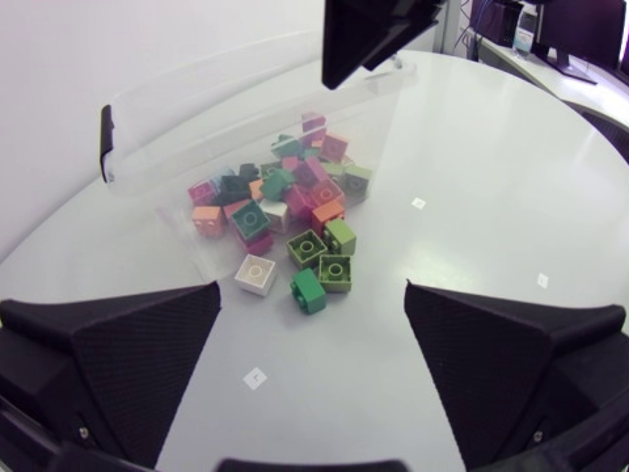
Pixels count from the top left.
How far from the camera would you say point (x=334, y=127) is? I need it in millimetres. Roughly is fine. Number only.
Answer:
263
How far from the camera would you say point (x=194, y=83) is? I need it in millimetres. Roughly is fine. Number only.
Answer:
300
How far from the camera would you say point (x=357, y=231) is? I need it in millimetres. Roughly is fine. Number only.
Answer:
344
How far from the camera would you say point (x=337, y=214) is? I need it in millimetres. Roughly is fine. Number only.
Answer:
322
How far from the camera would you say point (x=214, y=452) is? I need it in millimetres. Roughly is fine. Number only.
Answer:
201
